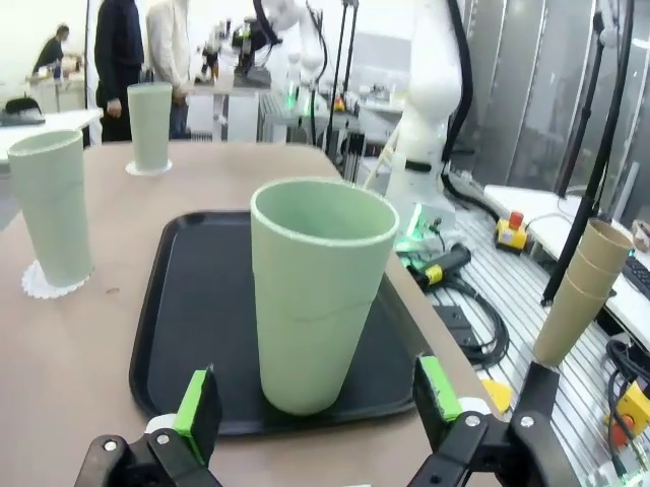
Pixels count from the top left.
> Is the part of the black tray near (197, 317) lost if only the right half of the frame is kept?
yes
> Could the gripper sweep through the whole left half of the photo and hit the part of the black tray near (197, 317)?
yes
